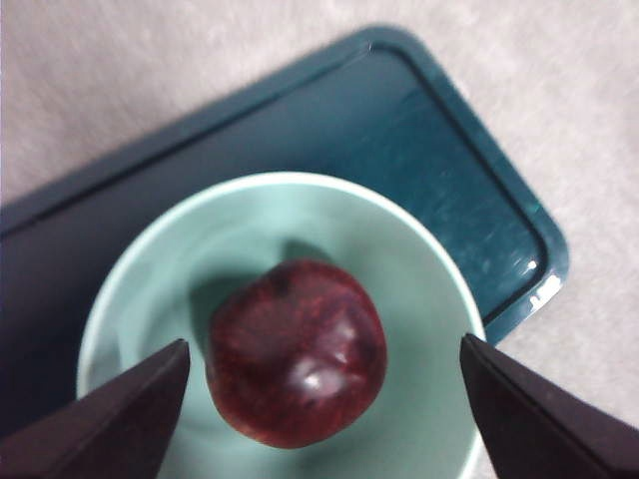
[request] Estimate the camera's range to the plum at pixel (297, 353). Round it.
[reply] 14 cm.
[request] Distance of the spot at (492, 456) from the lens? Round it.
[reply] Around 10 cm.
[request] Along the viewing direction, how far away is the pale green bowl at pixel (419, 289)? Round it.
[reply] Its depth is about 16 cm.
[request] From where the camera is, is the spot at (514, 354) the more distant one compared to the spot at (453, 294)? Yes or no?
[reply] yes
